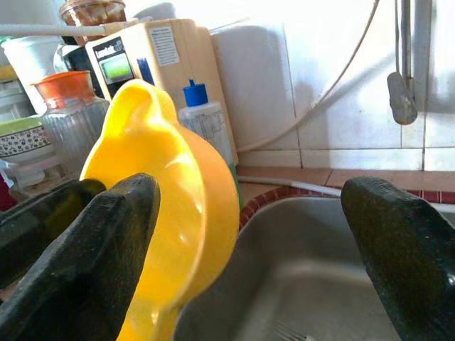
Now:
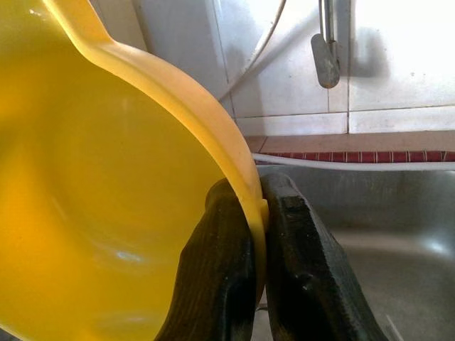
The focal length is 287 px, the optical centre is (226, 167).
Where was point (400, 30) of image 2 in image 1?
out of view
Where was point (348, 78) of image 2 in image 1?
[424, 114]
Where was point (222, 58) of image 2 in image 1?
[291, 93]
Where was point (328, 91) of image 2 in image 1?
[401, 126]
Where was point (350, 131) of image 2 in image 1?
[426, 168]
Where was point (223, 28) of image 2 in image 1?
[294, 66]
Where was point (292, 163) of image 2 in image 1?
hidden
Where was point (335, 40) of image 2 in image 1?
[412, 77]
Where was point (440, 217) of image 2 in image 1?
out of view
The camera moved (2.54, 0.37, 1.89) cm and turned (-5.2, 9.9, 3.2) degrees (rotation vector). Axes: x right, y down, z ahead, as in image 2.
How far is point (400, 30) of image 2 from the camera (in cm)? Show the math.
Match in image 1: out of view, so can't triangulate
Depth: about 38.0 cm
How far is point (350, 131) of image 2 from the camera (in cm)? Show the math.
Match in image 1: (426, 168)
Lens distortion: small
Corrected for the turn = (426, 168) rotated by (5.2, -9.9, -3.2) degrees = (360, 134)
Parallax in x = 360 - 350 = 10 px
Pixels from centre = 360 - 226 = 134 px
Depth = (focal length * move right - pixels from centre * move ahead) / parallax = (287 * 2.54 - 134 * 1.89) / 10 = (728.98 - 253.26) / 10 = 475.72 / 10 = 47.6 cm
